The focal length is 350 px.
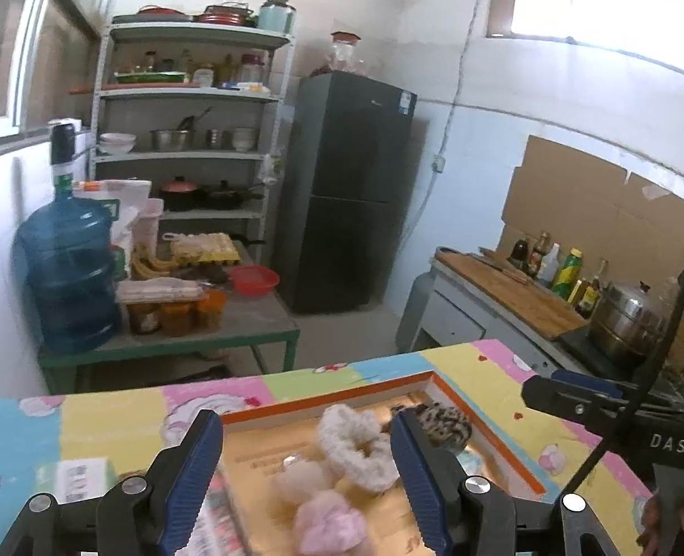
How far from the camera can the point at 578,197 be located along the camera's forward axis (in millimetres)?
1247

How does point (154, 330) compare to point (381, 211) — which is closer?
point (154, 330)

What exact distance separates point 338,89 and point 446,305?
1.218m

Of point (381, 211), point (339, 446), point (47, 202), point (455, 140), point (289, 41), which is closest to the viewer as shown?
point (339, 446)

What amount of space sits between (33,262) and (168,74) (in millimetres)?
1247

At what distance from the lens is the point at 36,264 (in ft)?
2.000

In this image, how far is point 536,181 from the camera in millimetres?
1431

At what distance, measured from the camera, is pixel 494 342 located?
632mm

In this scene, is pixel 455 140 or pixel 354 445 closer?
pixel 354 445

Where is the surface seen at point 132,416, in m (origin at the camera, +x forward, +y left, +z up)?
(0.300, 0.224, -0.143)

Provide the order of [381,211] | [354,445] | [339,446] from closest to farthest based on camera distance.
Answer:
[339,446], [354,445], [381,211]

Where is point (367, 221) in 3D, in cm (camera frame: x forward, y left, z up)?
(211.5, -15.7, 34.7)

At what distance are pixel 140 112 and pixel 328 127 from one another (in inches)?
43.21

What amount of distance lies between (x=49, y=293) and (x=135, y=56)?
1.619 meters

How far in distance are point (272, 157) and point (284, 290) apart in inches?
33.37

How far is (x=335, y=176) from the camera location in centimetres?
187.3

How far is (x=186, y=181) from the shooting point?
1.892 metres

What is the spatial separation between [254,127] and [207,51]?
24.02 inches

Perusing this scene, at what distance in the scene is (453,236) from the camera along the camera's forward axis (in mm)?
1946

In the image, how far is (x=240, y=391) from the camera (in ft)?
1.246

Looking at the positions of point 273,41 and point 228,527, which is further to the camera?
point 273,41

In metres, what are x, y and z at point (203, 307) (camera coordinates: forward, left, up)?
(0.908, 0.385, -0.077)

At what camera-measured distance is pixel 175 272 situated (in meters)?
1.191
